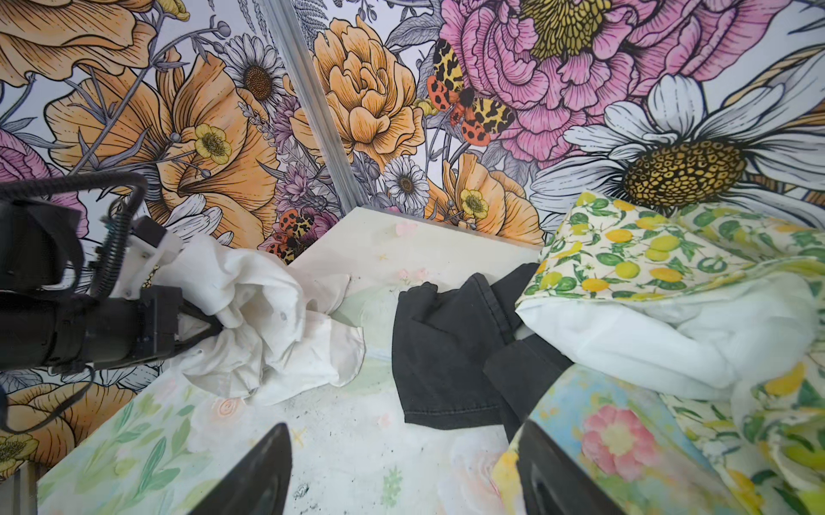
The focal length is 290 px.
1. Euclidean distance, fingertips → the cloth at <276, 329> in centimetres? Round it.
34 centimetres.
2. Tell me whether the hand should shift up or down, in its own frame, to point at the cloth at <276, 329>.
Down.
